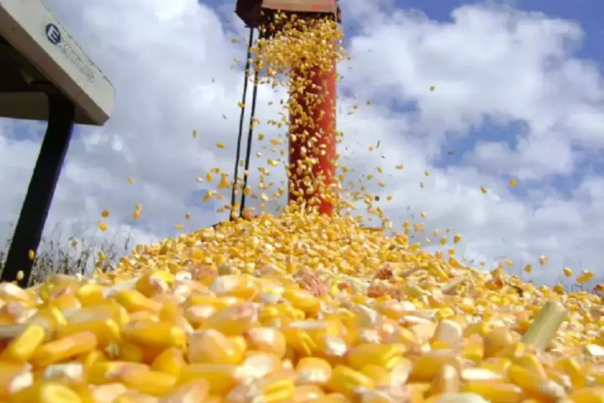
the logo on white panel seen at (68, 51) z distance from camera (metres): 3.46
